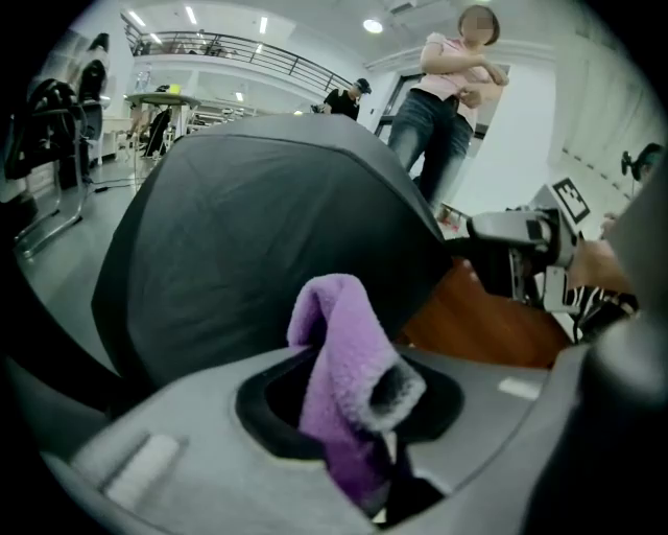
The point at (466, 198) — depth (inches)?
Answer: 89.7 inches
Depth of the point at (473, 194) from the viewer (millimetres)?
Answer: 2165 millimetres
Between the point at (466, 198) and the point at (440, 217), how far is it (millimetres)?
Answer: 667 millimetres
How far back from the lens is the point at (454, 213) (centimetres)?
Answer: 233.1 centimetres
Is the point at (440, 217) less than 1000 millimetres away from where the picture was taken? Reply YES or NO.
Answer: NO
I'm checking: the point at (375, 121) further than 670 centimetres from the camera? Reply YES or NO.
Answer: NO
